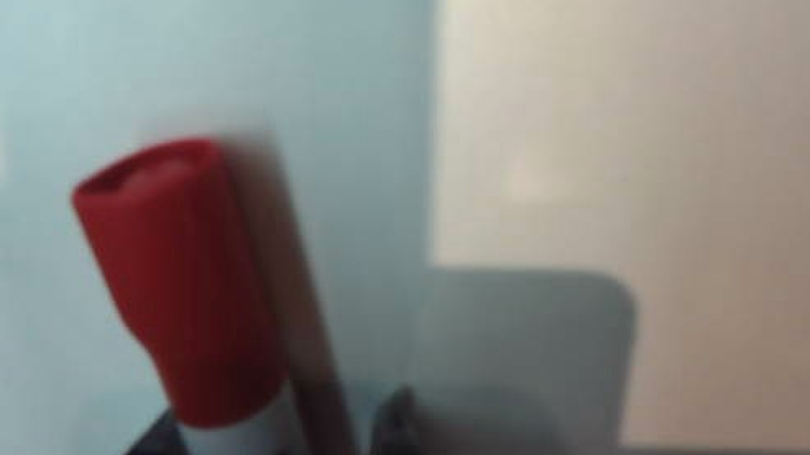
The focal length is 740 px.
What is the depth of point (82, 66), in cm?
8.5
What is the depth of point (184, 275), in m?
0.075
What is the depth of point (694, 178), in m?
0.086
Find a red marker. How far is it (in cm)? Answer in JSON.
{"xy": [161, 219], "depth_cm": 7.3}
